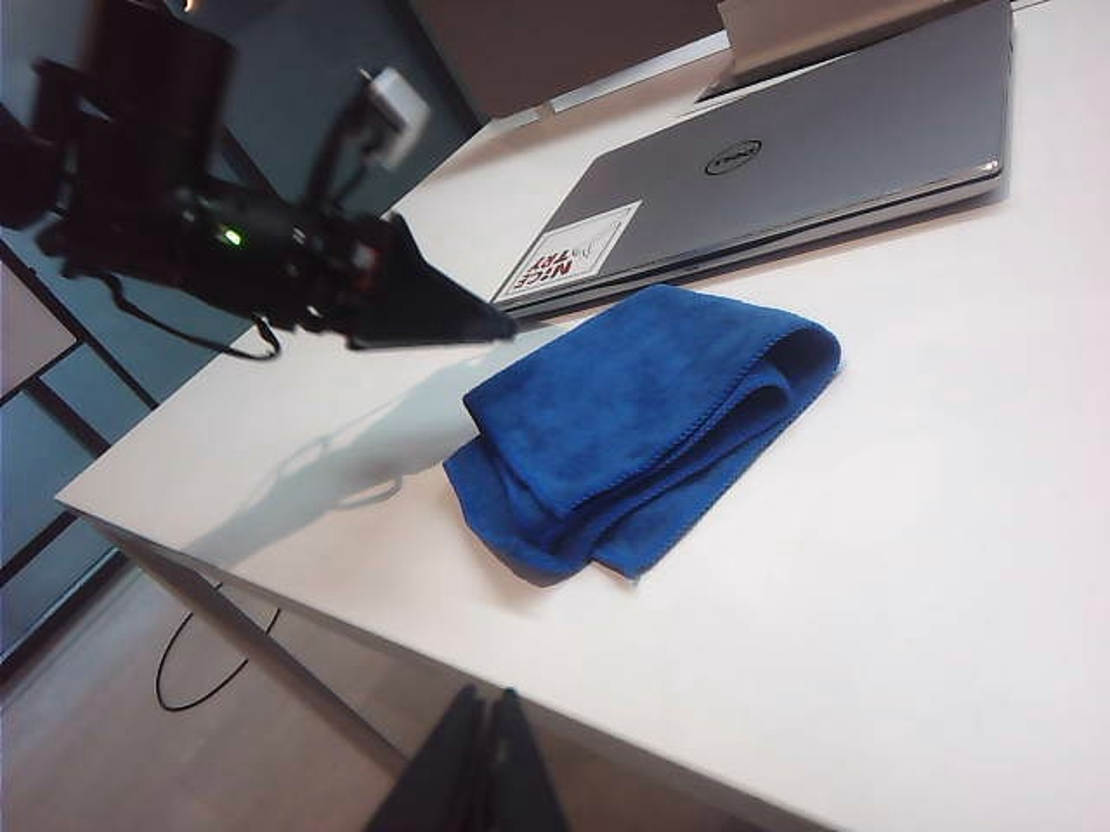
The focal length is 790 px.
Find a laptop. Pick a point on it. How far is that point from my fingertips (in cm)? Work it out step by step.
Where the fingertips would meet: at (491, 720), depth ~ 9.6 cm
Laptop: at (888, 130), depth ~ 44.1 cm
Forward = object depth - fingertip depth = 44.1 - 9.6 = 34.5 cm
Right of the fingertips ~ 18.9 cm
Down from the fingertips ~ -19.5 cm
Total distance = sqrt(forward**2 + right**2 + down**2) = sqrt(34.5**2 + 18.9**2 + (-19.5)**2) = 43.9 cm
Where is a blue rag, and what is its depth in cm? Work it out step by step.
Location: (618, 432)
Edge pixels: (491, 548), (737, 301)
Apparent size = sqrt((737 - 491)**2 + (548 - 301)**2) = 349 px
Actual size ~ 16.2 cm
Distance = focal length * actual size / apparent size = 790 * 16.2 / 349 = 36.7 cm
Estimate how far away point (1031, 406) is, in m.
0.266
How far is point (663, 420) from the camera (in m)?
0.340
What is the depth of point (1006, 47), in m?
0.446
